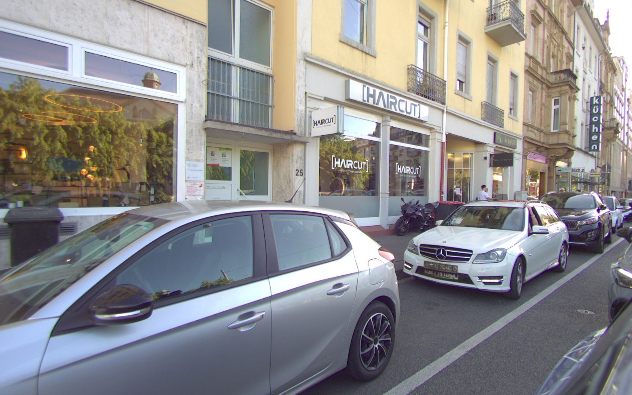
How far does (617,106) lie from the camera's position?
4042 centimetres

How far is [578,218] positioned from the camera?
8.78 meters

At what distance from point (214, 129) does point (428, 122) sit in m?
7.94

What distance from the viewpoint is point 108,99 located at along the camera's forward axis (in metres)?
5.98

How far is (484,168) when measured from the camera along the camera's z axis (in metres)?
15.3

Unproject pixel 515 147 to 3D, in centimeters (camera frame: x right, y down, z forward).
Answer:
(1081, -235, 1732)

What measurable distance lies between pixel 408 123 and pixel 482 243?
694 centimetres

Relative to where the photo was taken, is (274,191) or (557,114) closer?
(274,191)

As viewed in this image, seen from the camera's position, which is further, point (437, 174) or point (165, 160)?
point (437, 174)

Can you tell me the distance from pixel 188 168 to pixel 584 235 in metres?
10.0

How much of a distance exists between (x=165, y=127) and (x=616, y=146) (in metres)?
53.2

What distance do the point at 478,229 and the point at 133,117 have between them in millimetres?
9120

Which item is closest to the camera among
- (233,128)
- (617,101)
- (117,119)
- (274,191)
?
(233,128)

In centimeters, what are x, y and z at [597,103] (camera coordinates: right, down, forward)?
(2521, -767, 2886)

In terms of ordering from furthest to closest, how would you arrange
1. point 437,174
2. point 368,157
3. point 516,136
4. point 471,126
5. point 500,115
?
point 516,136 > point 500,115 > point 471,126 > point 437,174 > point 368,157

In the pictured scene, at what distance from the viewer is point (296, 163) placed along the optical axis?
7.74 metres

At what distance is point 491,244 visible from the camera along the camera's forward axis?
486cm

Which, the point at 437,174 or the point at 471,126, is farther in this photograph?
the point at 471,126

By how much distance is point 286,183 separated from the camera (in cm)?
814

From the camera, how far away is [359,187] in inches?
640

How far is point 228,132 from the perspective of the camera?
22.6 ft

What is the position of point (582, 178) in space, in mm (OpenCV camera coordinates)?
(23412, -1284, 28220)

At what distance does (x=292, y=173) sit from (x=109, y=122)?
319 inches
